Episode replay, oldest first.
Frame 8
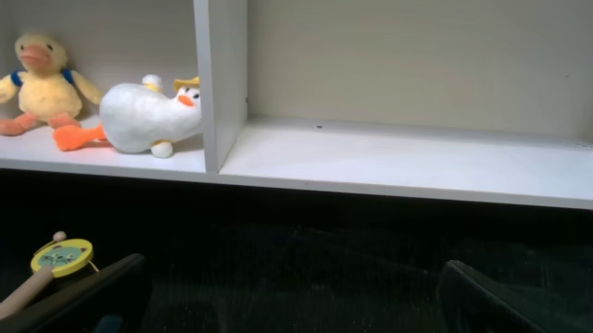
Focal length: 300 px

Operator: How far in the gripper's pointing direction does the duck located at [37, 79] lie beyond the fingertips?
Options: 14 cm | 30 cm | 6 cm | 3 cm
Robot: 30 cm
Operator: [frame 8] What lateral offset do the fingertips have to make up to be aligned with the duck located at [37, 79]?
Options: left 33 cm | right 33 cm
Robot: left 33 cm
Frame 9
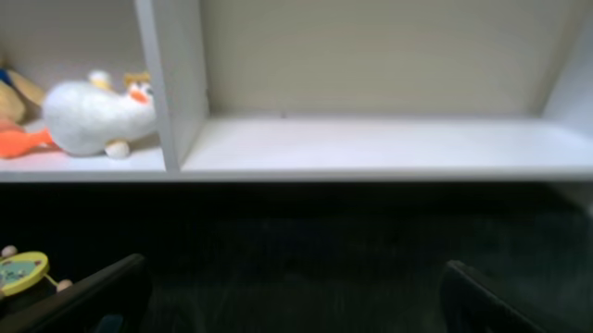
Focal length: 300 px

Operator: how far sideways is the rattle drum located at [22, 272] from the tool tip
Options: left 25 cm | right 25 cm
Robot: left 25 cm
